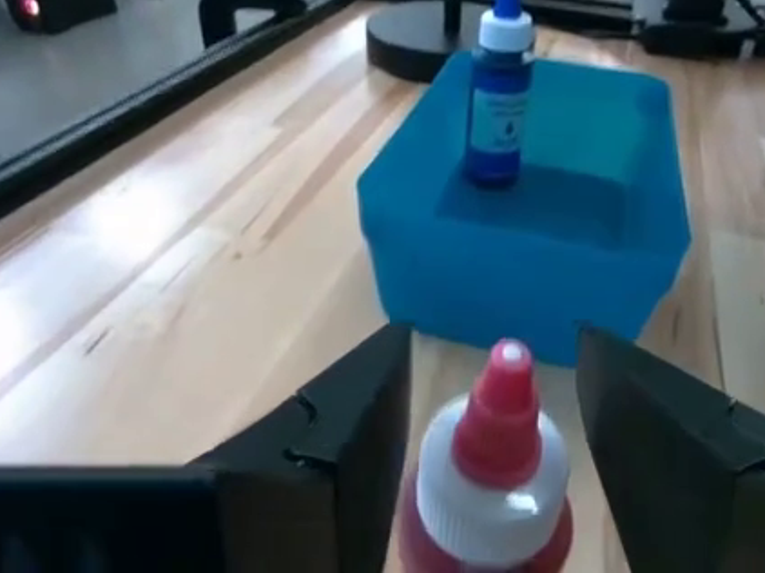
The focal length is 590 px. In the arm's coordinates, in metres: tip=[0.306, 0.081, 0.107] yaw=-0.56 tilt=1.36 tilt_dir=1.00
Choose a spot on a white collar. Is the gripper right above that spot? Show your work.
White collar: at (481, 510)
Where the gripper would land: below the picture
Error right in the picture ≈ -0.004 m
Error up in the picture ≈ -0.022 m, ignoring height (the point only appears above the landing spot because of the viewpoint)
Picture right, in the arm's axes = (cos(yaw), sin(yaw)) = (cos(-0.56), sin(-0.56)) = (0.847, -0.531)
Picture up, in the arm's axes = (-sin(yaw), cos(yaw)) = (0.531, 0.847)
Move = error right * picture right + error up * picture up = -0.004 * (0.847, -0.531) + (-0.022) * (0.531, 0.847) = (-0.015, -0.017) m
Goal = tip + move = (0.306, 0.081) + (-0.015, -0.017) = (0.291, 0.064) m
Length of the move = sqrt((-0.015)^2 + (-0.017)^2) = 0.023 m
Lined up (within 0.02 m)? 0.023 >= 0.02, so no
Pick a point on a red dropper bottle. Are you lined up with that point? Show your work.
Red dropper bottle: at (492, 475)
Where the gripper would land: below the picture
Error right in the picture ≈ -0.003 m
Error up in the picture ≈ -0.020 m, ignoring height (the point only appears above the landing spot because of the viewpoint)
Picture right, in the arm's axes = (cos(yaw), sin(yaw)) = (cos(-0.56), sin(-0.56)) = (0.847, -0.531)
Picture up, in the arm's axes = (-sin(yaw), cos(yaw)) = (0.531, 0.847)
Move = error right * picture right + error up * picture up = -0.003 * (0.847, -0.531) + (-0.020) * (0.531, 0.847) = (-0.013, -0.015) m
Goal = tip + move = (0.306, 0.081) + (-0.013, -0.015) = (0.293, 0.066) m
Length of the move = sqrt((-0.013)^2 + (-0.015)^2) = 0.01985 m
Lined up (within 0.02 m)? 0.01985 < 0.02, so yes
